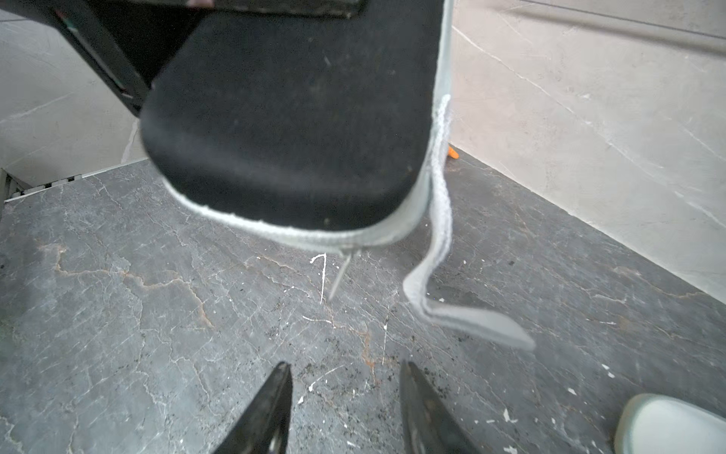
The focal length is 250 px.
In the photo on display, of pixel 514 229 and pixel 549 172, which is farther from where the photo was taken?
pixel 549 172

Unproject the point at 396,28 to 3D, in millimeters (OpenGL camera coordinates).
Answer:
(14, 57, -78)

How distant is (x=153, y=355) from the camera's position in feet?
0.809

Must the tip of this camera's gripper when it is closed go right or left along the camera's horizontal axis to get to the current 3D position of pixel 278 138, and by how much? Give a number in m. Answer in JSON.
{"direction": "left", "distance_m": 0.018}

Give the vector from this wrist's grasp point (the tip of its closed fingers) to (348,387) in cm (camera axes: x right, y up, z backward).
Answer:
(-0.1, -9.0, -14.4)

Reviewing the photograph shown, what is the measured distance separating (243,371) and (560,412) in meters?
0.300

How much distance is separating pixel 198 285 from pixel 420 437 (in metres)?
0.300

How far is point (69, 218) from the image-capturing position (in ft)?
1.154

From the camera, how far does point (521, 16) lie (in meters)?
0.384

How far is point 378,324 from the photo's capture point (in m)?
0.279

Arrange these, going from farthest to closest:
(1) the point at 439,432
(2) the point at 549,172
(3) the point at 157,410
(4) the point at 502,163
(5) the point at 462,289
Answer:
(4) the point at 502,163 > (2) the point at 549,172 > (5) the point at 462,289 > (3) the point at 157,410 > (1) the point at 439,432

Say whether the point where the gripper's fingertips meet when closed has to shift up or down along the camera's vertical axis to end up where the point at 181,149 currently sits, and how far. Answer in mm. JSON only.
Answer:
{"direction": "up", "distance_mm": 68}

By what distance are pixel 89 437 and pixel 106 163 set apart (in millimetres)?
459

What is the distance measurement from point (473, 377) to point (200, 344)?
0.898 feet

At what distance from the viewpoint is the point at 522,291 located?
31.6cm

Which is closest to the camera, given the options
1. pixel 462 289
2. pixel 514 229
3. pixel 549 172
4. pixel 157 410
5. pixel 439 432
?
pixel 439 432

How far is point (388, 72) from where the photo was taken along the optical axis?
0.072 meters

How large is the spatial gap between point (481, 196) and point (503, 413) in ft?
0.980

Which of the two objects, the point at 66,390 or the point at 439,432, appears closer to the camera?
the point at 439,432

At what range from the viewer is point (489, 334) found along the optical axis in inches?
10.96

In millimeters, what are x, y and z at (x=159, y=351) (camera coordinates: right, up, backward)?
(-187, -113, -250)

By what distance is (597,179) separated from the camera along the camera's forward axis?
0.383m

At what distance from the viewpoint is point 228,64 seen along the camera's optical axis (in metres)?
0.068

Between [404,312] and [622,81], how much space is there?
397 millimetres

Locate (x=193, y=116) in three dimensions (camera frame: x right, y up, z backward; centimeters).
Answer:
(-3.8, 2.5, -6.1)

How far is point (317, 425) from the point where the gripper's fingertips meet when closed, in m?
0.167

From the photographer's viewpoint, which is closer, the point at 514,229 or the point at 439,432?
the point at 439,432
